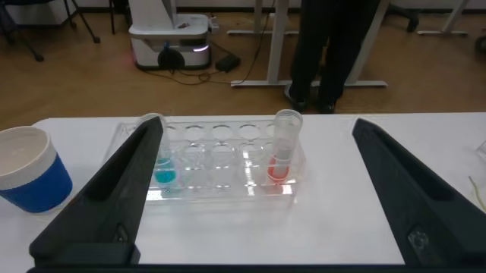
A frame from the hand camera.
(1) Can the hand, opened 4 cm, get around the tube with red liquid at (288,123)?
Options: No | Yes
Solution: Yes
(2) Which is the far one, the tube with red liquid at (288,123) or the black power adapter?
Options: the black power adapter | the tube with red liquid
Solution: the black power adapter
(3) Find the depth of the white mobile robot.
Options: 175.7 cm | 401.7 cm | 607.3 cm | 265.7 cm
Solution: 175.7 cm
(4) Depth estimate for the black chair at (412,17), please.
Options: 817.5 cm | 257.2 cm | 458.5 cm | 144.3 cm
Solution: 257.2 cm
